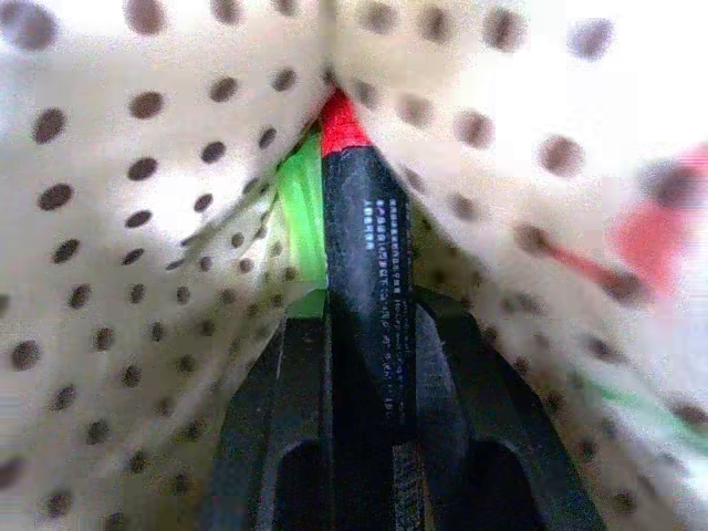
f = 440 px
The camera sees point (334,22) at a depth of 64 mm.
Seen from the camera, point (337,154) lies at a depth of 83 mm.
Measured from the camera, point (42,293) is 65 mm away.
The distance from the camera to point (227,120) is 70 mm.
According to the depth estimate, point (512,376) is 70 mm from the camera.
